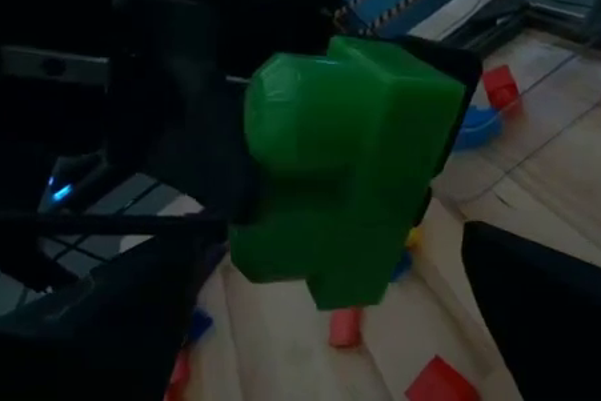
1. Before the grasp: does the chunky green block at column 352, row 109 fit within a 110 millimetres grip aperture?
Yes.
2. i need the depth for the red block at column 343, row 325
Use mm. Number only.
406
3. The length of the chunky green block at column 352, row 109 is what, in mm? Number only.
62
